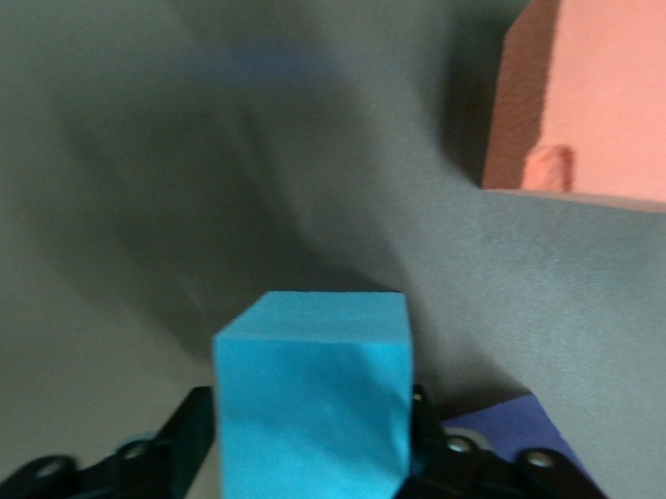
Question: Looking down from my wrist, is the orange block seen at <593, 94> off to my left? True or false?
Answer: false

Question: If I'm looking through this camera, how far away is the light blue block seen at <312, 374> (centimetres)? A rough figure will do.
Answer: 11 cm

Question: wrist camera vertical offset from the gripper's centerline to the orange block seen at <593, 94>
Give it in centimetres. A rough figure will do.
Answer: up: 11 cm

